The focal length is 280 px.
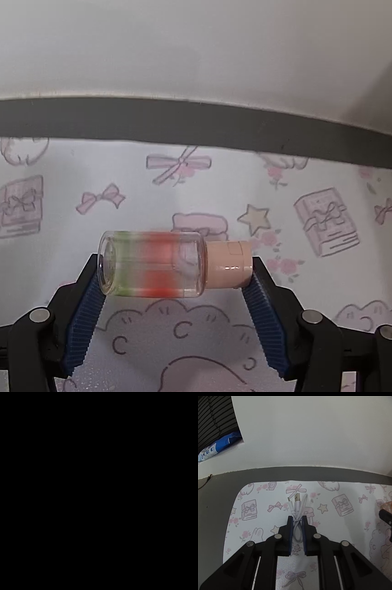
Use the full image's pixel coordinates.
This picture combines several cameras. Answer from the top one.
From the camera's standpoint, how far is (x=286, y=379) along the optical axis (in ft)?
0.208

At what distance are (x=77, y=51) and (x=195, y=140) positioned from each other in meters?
0.109

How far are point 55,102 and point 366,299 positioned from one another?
0.859ft

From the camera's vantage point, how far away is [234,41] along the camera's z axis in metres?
0.162

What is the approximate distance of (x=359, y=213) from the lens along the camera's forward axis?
0.530ft

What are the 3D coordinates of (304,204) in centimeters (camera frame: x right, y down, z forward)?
(6.6, 0.6, 16.2)

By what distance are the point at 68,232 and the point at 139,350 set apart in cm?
7.5

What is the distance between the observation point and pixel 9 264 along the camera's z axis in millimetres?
130

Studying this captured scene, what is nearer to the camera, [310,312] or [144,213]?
[310,312]

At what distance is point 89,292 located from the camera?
0.086m

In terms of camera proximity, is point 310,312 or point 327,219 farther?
point 327,219

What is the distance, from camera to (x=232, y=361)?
0.115m

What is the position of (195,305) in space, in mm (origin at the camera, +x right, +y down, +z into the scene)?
(0, 53, 129)

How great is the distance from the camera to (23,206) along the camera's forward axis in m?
0.150

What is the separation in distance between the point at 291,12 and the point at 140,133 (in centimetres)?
12.8

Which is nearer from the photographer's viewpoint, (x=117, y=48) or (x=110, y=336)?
(x=110, y=336)

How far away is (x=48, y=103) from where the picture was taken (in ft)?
0.657
